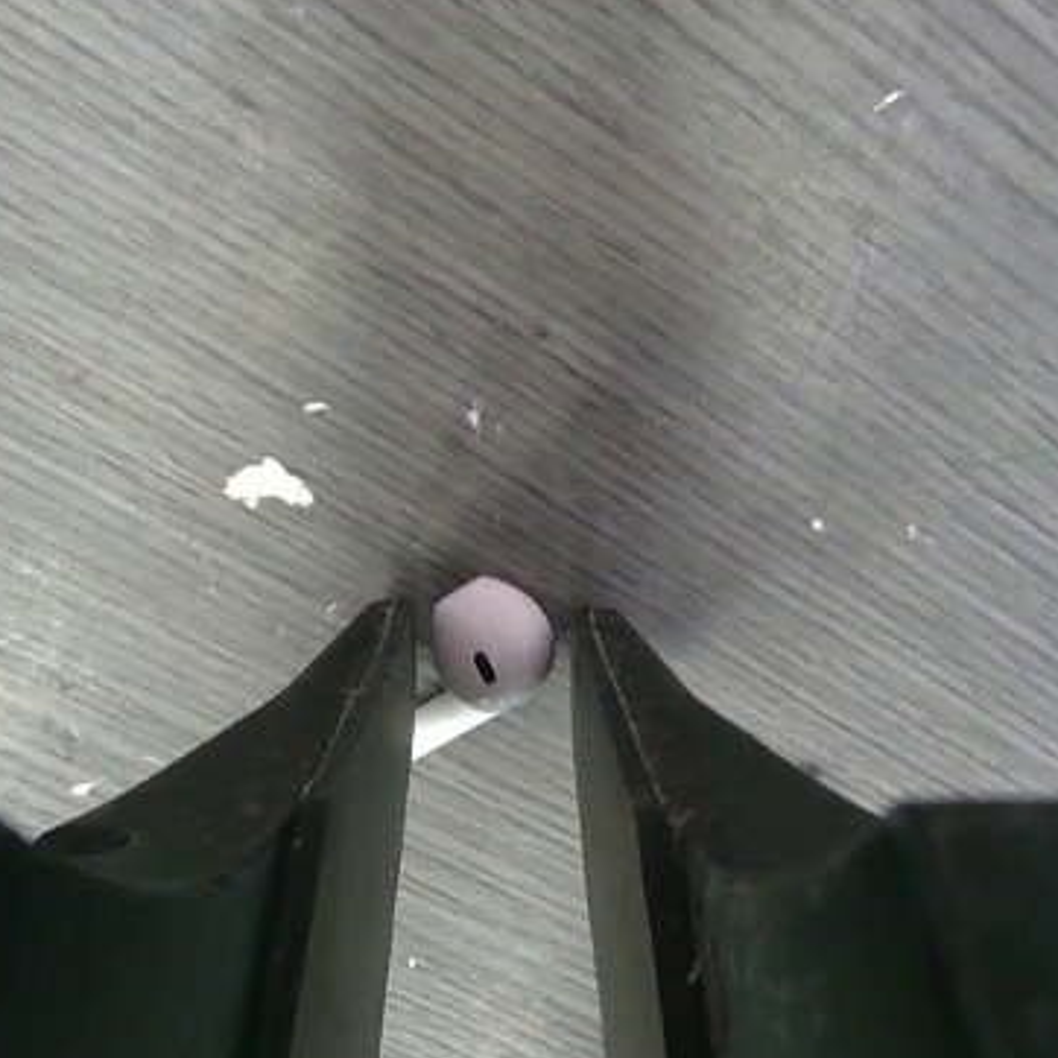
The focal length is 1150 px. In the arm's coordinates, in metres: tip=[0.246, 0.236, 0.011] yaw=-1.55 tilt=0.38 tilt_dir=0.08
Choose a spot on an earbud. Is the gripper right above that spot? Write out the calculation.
Earbud: pixel (495, 638)
Where the gripper would land: (490, 626)
Gap right in the picture: about 0.001 m
Gap up in the picture: about 0.001 m
Picture right, in the arm's axes = (cos(yaw), sin(yaw)) = (cos(-1.55), sin(-1.55)) = (0.021, -1.000)
Picture up, in the arm's axes = (-sin(yaw), cos(yaw)) = (1.000, 0.021)
Move = gap right * picture right + gap up * picture up = 0.001 * (0.021, -1.000) + 0.001 * (1.000, 0.021) = (0.001, -0.001) m
New position = tip + move = (0.246, 0.236) + (0.001, -0.001) = (0.247, 0.235) m
Distance to move = sqrt(0.001^2 + (-0.001)^2) = 0.001 m
Lined up (within 0.02 m)? 0.001 < 0.02, so yes
